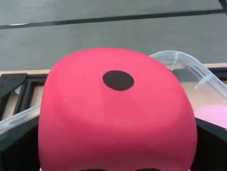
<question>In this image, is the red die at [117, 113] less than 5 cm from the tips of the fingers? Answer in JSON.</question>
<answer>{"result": true}</answer>
